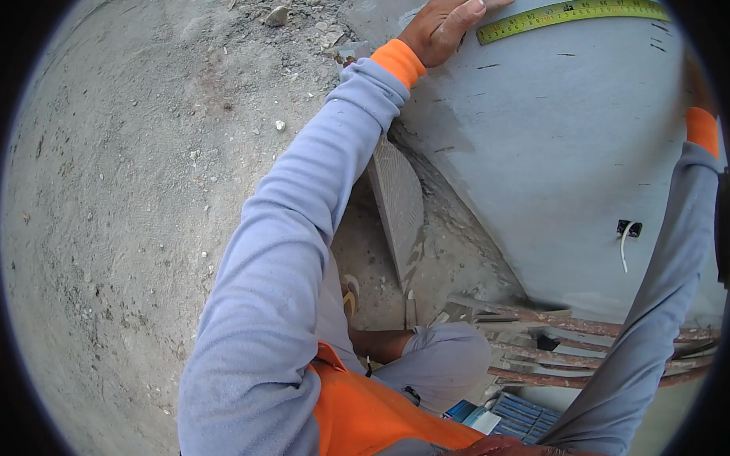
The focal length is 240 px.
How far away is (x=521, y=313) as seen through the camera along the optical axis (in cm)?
76.7

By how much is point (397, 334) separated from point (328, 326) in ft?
0.728

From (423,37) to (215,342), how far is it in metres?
0.311

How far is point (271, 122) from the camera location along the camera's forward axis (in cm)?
26.1

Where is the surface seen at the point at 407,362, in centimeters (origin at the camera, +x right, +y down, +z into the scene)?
(9.3, 29.8, 46.5)

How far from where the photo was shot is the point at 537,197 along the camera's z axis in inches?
16.13

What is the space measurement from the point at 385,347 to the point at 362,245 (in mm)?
340

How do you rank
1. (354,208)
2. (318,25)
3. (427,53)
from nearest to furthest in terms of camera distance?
(427,53)
(318,25)
(354,208)

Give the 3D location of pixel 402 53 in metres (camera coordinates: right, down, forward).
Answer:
(0.038, -0.183, 0.200)

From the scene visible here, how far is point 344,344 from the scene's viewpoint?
0.407 metres

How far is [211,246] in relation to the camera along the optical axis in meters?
0.237

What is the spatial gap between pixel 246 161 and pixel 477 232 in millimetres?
799

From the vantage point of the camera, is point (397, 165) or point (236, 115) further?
point (397, 165)

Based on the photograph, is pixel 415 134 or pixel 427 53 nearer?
pixel 427 53

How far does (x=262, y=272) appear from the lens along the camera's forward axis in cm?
17.6

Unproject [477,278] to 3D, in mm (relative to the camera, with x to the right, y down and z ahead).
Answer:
(622, 282, 1205)

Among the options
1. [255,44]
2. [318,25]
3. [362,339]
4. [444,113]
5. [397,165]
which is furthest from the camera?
[362,339]

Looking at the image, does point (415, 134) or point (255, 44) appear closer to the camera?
point (255, 44)

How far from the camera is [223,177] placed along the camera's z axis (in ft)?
0.781

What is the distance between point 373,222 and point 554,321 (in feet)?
2.600

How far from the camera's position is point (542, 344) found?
1348 millimetres

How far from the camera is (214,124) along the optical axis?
219 millimetres

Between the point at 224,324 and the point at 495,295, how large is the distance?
1.575 metres
